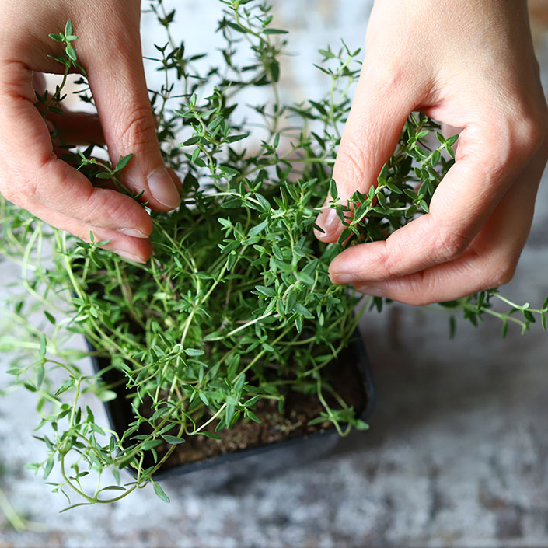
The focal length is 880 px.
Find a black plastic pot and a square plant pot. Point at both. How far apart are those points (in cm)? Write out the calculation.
Black plastic pot: pixel (257, 453), depth ≈ 34.1 cm
Square plant pot: pixel (260, 436), depth ≈ 34.6 cm
Gap across the image ≈ 0.6 cm
Depth gap = 34.6 - 34.1 = 0.5 cm
Total distance = √(gap across the image² + depth gap²) = √(0.6² + 0.5²) = 0.8 cm
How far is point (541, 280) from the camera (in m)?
0.454
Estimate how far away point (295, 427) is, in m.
0.346
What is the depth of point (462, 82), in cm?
27.8
